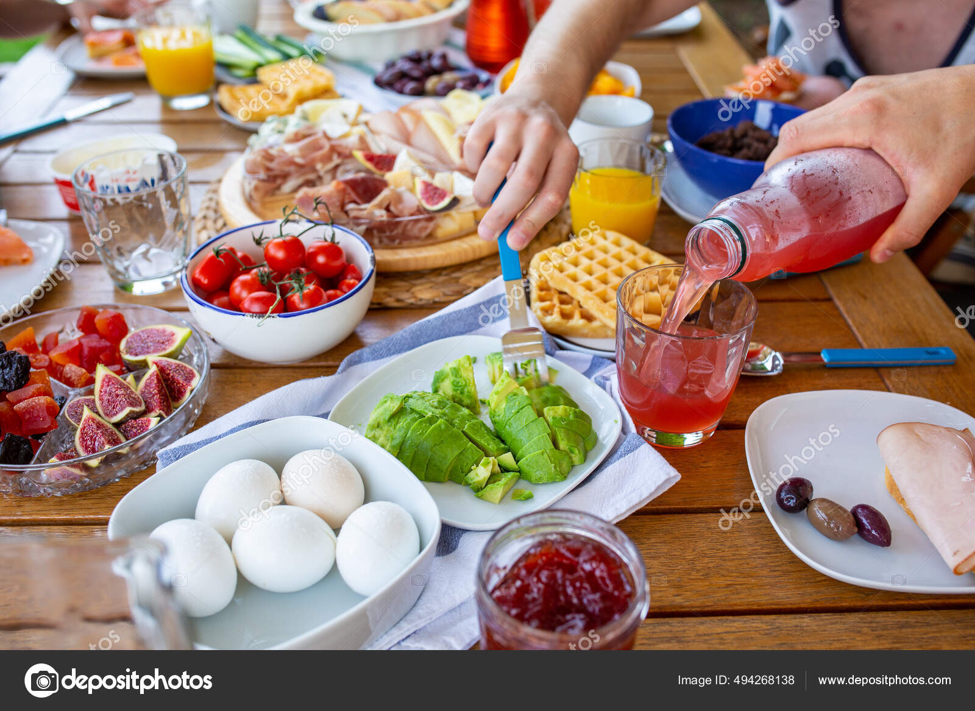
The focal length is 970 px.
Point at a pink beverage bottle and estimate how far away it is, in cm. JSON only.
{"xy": [797, 217], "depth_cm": 72.8}
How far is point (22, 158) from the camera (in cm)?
115.8
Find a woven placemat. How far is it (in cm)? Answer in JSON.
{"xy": [412, 281], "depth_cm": 95.7}
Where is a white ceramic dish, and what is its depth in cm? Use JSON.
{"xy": [331, 592], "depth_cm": 62.3}
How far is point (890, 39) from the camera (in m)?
1.253
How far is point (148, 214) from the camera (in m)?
0.916
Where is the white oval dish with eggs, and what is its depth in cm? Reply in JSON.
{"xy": [292, 534], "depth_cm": 60.7}
